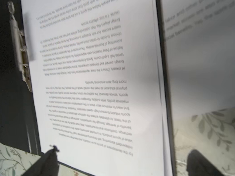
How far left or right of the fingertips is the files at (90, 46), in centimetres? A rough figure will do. 4 cm left.
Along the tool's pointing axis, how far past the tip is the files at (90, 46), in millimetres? Approx. 106 mm.
